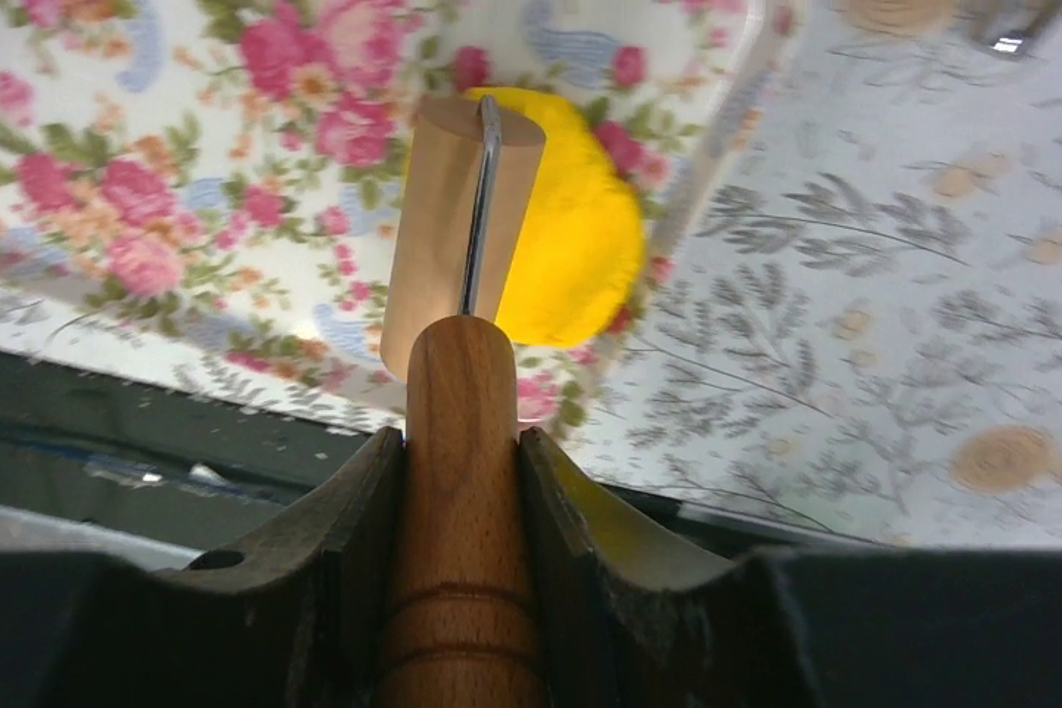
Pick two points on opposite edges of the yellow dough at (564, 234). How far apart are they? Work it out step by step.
Physical size ~ 9.5 cm
Edges: (546, 94), (578, 344)
Apparent size = sqrt((578 - 546)**2 + (344 - 94)**2) = 252 px
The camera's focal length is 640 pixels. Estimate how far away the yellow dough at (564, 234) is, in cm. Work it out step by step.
Depth = focal length * physical size / apparent size = 640 * 9.5 / 252 = 24.1 cm
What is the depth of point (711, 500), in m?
0.320
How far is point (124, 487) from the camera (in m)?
0.360
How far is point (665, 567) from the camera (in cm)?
6.8
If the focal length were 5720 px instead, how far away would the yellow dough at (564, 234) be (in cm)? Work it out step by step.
Depth = focal length * physical size / apparent size = 5720 * 9.5 / 252 = 215.6 cm
